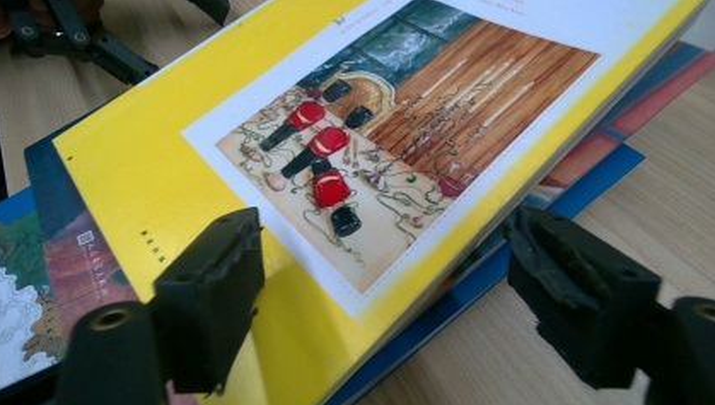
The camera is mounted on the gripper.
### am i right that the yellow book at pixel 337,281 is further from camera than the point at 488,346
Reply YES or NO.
NO.

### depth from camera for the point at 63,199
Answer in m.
0.149 m from the camera.

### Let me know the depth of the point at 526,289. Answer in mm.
It's about 84 mm away.

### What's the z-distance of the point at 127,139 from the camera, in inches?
5.5 in, roughly.

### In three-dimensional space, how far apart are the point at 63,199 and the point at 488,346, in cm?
Approximately 18.2 cm.

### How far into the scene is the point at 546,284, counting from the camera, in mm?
The depth is 75 mm.

